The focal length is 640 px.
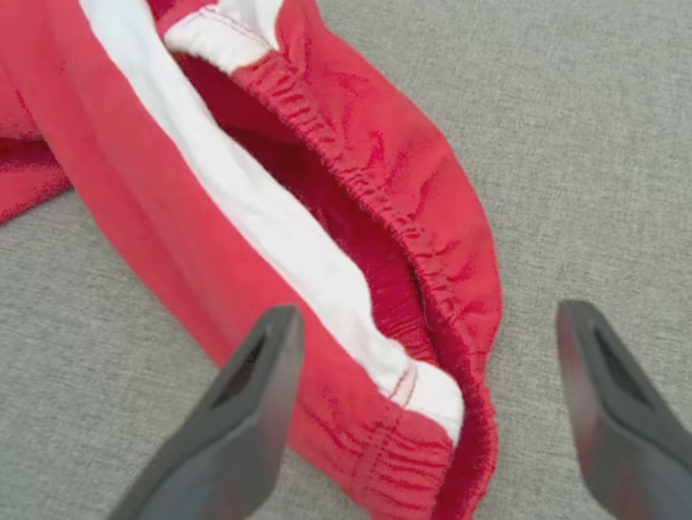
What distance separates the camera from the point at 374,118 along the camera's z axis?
8.13 inches

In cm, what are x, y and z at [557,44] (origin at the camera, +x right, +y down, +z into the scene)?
(9.6, -9.8, 28.2)

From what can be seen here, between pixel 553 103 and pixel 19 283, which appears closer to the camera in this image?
pixel 19 283

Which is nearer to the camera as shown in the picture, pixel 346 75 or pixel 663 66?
pixel 346 75

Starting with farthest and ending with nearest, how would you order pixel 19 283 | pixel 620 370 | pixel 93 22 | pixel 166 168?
pixel 19 283 > pixel 93 22 > pixel 166 168 > pixel 620 370

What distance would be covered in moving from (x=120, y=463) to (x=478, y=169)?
15.5 centimetres

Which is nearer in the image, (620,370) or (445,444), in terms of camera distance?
(620,370)

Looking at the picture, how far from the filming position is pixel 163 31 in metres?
0.18

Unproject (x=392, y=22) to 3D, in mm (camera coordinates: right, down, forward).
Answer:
(22, -109, 294)

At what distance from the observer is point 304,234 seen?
0.504ft

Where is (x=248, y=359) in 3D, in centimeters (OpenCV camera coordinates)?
(-1.4, 1.5, 9.6)

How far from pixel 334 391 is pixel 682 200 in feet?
0.52

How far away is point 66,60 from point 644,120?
212 mm

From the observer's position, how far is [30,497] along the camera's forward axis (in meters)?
0.18

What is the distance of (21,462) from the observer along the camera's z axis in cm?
18.8

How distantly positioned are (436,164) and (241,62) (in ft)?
0.22

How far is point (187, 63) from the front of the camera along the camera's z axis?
7.29 inches

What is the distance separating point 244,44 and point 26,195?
4.17 inches

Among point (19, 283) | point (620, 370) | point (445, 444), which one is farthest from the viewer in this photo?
point (19, 283)

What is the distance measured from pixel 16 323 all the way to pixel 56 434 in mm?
42

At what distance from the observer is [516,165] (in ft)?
0.78

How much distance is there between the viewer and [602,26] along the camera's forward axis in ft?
0.96

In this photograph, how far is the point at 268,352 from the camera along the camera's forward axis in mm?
96
